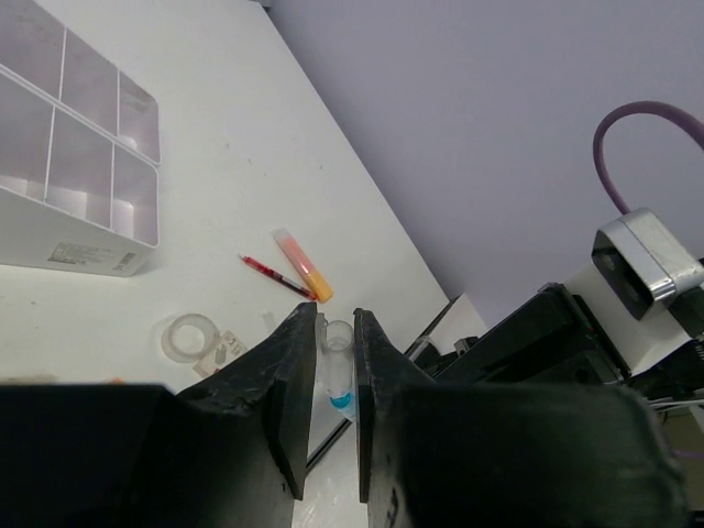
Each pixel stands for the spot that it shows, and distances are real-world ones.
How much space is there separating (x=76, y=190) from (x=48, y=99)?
0.10 meters

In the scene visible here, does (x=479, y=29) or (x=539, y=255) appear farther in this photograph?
(x=539, y=255)

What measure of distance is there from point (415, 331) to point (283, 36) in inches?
25.89

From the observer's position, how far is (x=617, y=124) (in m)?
0.63

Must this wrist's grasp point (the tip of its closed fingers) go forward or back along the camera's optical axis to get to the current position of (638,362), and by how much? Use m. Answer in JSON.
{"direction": "forward", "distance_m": 0.062}

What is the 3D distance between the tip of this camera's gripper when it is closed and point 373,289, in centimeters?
55.0

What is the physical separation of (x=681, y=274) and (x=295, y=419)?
182 millimetres

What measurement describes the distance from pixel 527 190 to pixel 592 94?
0.17 m

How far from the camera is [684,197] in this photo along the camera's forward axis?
0.62 meters

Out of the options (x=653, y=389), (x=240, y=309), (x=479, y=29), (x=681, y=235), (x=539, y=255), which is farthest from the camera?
(x=539, y=255)

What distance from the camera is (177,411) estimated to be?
40 mm

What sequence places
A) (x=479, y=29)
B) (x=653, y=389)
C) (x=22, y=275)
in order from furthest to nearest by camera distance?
(x=479, y=29) > (x=22, y=275) > (x=653, y=389)

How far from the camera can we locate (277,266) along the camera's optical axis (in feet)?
1.91

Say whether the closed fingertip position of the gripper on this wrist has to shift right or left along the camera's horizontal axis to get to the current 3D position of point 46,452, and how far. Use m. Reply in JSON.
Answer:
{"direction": "left", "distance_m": 0.016}

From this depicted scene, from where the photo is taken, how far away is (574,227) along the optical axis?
2.349 ft

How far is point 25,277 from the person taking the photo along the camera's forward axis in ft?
1.24

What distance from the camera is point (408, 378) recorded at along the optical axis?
85 mm

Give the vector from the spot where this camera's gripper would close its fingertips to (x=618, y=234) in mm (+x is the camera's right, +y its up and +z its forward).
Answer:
(129, 32, 47)

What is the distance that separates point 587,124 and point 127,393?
76.3 cm

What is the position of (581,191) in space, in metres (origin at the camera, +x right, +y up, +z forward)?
(0.370, 0.123, 0.692)

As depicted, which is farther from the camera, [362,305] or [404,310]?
[404,310]

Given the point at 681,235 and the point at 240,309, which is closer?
the point at 240,309

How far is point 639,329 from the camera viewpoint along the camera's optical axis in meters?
0.21

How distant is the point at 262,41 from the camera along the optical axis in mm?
786

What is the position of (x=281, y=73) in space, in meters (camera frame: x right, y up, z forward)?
(-0.129, 0.355, 0.784)

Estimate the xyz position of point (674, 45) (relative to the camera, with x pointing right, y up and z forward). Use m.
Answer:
(0.428, 0.295, 0.568)

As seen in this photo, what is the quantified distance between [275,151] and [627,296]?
1.886 ft
